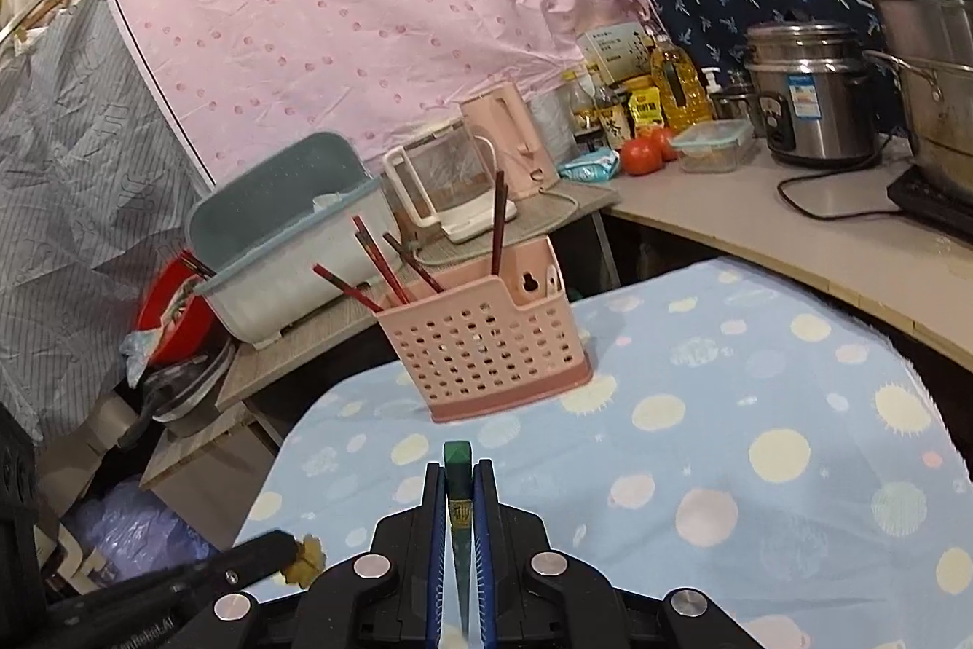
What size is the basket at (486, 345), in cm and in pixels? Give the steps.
Real size: about 17.8 cm
Edge pixels: (404, 364), (569, 308)
Size in pixels = sqrt((569 - 404)^2 + (364 - 308)^2) = 174 px
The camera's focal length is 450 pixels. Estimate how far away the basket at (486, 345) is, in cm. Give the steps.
Distance = focal length * real size / size in pixels = 450 * 17.8 / 174 = 46.0 cm
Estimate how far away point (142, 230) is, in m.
0.860
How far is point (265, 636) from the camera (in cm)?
6.2
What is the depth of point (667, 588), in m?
0.245
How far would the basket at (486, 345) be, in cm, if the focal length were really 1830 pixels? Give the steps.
Distance = focal length * real size / size in pixels = 1830 * 17.8 / 174 = 187.2 cm
